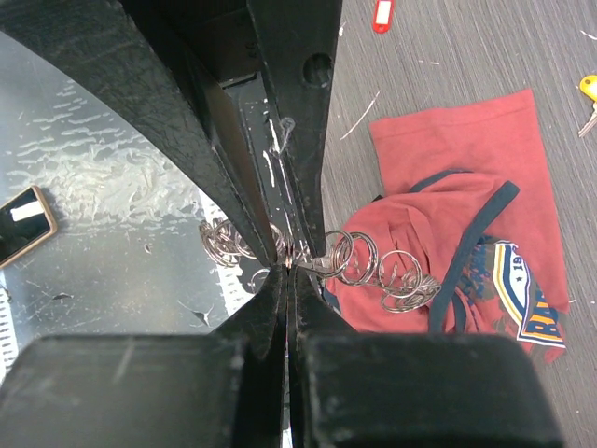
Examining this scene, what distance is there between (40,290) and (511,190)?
63.6 centimetres

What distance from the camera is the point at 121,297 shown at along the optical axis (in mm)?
509

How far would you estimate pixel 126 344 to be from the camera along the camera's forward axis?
0.112 feet

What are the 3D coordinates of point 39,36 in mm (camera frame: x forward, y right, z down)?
(68, -47, -36)

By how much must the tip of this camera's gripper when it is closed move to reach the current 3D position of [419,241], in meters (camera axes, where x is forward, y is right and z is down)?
(0.241, 0.136, -0.004)

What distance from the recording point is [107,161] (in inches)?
20.58

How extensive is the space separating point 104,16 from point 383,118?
0.41 m

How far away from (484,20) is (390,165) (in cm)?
21.6

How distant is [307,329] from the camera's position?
0.08m

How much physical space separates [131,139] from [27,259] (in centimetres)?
23.8

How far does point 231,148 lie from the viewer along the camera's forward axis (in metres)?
0.12

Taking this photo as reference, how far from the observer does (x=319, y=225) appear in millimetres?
132

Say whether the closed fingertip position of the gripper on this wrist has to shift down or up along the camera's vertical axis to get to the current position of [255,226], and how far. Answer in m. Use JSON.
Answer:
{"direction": "up", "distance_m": 0.018}

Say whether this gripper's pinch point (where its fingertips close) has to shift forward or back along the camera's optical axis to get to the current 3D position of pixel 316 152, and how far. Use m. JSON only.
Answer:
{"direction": "back", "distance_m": 0.039}

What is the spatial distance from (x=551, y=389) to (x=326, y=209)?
33.1 cm

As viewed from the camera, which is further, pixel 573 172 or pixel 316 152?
pixel 573 172

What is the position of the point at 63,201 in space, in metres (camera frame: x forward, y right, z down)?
(0.532, -0.336, -0.040)

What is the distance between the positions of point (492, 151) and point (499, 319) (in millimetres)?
193

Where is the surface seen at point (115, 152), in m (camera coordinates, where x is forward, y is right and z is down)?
(0.522, -0.255, -0.108)

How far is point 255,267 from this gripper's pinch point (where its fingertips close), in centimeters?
33.5

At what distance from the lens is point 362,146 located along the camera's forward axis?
0.46 metres

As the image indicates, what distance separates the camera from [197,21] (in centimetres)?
9.6

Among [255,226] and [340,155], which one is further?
[340,155]

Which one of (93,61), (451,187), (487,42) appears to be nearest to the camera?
(93,61)

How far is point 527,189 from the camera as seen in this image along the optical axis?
42.2 cm

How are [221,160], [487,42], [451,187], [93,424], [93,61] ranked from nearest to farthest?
[93,424], [93,61], [221,160], [451,187], [487,42]

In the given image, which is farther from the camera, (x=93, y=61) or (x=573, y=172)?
(x=573, y=172)
